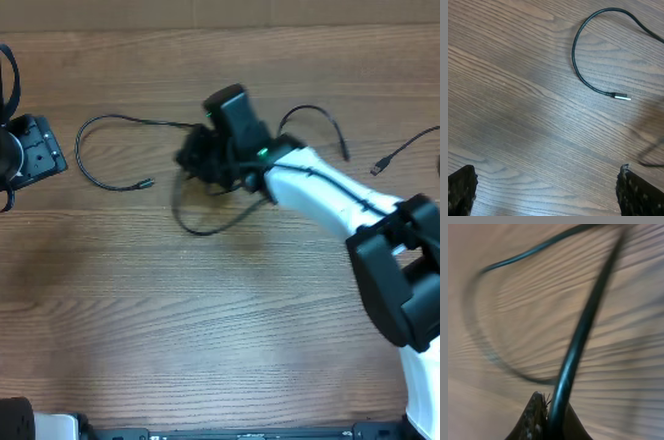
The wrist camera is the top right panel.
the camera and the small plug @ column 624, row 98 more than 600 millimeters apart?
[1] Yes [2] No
2

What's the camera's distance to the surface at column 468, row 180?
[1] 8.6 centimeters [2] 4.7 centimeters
1

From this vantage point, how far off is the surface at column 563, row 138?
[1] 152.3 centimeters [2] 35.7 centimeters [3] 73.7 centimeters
2

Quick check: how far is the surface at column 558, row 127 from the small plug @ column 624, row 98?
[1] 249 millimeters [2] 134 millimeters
2

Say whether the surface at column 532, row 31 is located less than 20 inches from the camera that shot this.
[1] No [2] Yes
2

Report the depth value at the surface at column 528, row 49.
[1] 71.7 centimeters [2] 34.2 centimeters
2

